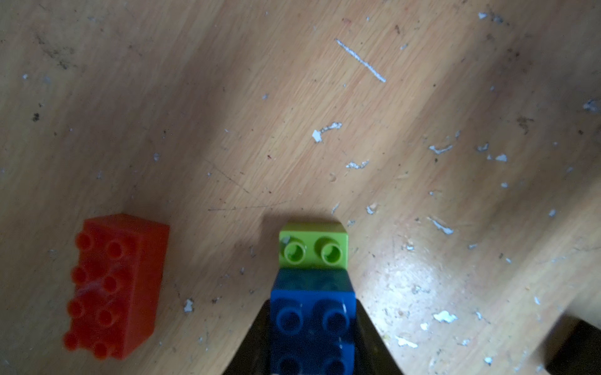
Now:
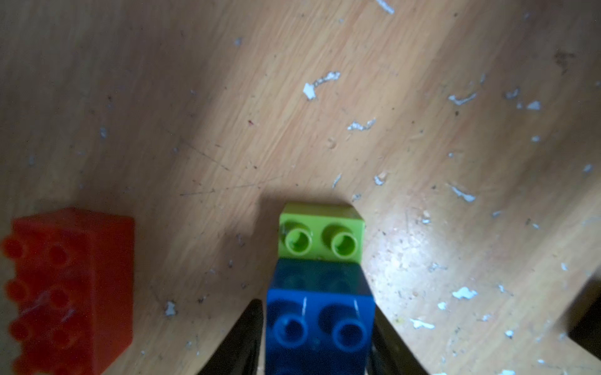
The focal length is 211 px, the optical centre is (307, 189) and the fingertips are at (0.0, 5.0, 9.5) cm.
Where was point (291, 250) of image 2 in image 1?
[289, 260]
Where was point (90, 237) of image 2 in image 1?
[139, 237]
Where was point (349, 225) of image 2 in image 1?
[336, 238]
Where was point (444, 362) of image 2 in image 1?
out of view
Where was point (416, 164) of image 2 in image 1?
[402, 199]
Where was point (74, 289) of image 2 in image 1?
[121, 279]
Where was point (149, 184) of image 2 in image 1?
[185, 199]
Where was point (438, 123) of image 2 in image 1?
[420, 167]
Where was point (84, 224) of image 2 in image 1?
[135, 227]
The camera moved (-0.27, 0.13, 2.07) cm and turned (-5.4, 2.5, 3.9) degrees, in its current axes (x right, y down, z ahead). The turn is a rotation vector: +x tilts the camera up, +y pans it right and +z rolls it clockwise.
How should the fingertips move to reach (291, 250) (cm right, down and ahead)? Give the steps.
Same point in image 1: (289, 260)
Lens distortion: small
Corrected for the turn = (289, 260) rotated by (5.4, -2.5, -3.9) degrees = (284, 240)
Shift in y = 240 - 250 = -10 px
Pixels from centre = 240 - 189 = 51 px
Depth = (focal length * move down - pixels from centre * move ahead) / shift = (211 * 0.13 - 51 * 2.07) / (-10) = (27.43 - 105.57) / (-10) = -78.14 / (-10) = 7.8 cm
Right of the camera: about -0.6 cm
Down from the camera: about 2.1 cm
Offset = (right, down, depth) - fingertips = (-0.6, 2.1, 7.8) - (0.0, 5.0, 9.5) = (-0.6, -2.9, -1.7) cm
If I closed now, would that point be between the fingertips? no
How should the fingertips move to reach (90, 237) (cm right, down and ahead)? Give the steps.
Same point in image 1: (139, 237)
Lens distortion: small
Corrected for the turn = (139, 237) rotated by (5.4, -2.5, -3.9) degrees = (130, 230)
Shift in x = 130 - 90 = 40 px
Pixels from centre = 130 - 307 = -177 px
Depth = (focal length * move right - pixels from centre * move ahead) / shift = (211 * (-0.27) - (-177) * 2.07) / 40 = (-56.97 - (-366.39)) / 40 = 309.42 / 40 = 7.7 cm
Right of the camera: about -8.0 cm
Down from the camera: about 1.6 cm
Offset = (right, down, depth) - fingertips = (-8.0, 1.6, 7.7) - (0.0, 5.0, 9.5) = (-8.0, -3.4, -1.8) cm
If I closed now, would that point be between the fingertips? no
